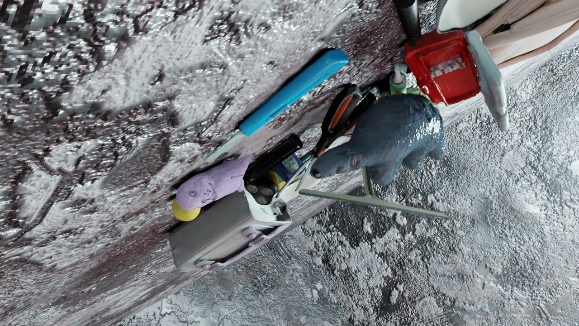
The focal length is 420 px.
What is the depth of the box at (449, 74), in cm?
57.2
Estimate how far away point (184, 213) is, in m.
0.572
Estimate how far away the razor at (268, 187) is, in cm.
75.9
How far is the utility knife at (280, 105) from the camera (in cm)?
46.0
